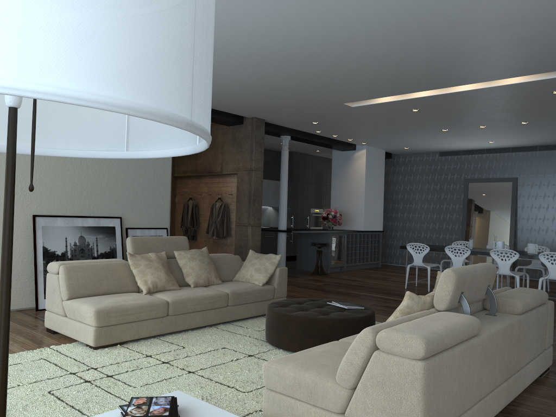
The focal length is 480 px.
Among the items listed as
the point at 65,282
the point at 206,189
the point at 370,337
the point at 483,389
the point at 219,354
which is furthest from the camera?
the point at 206,189

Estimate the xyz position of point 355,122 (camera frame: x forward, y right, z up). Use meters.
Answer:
(8.93, 1.43, 1.59)

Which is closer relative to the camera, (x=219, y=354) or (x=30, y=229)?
(x=219, y=354)

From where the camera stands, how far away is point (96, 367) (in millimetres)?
3699

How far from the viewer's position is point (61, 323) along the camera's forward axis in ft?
14.8

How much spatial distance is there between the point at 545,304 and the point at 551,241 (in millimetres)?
7648

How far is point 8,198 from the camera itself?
842mm

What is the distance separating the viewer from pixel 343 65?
5.60 metres

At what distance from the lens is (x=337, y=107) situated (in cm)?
774

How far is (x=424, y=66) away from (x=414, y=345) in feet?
13.6

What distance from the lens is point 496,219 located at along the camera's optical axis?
1123 cm

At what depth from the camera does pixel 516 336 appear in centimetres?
325

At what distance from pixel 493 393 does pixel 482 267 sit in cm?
79

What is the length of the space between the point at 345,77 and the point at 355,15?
6.13 feet

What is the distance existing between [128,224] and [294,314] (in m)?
3.47

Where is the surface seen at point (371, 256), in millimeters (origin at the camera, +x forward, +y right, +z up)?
(12029, 2340, -1187)

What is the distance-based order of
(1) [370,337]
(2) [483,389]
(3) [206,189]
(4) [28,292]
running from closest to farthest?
1. (1) [370,337]
2. (2) [483,389]
3. (4) [28,292]
4. (3) [206,189]

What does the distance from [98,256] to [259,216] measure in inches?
127

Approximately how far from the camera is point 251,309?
5.55 metres

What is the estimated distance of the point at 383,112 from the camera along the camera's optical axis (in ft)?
26.1

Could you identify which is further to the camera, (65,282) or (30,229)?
(30,229)

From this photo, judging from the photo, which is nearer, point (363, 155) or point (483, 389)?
point (483, 389)

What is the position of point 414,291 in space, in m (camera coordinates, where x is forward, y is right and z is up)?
(8.28, 2.34, -1.43)
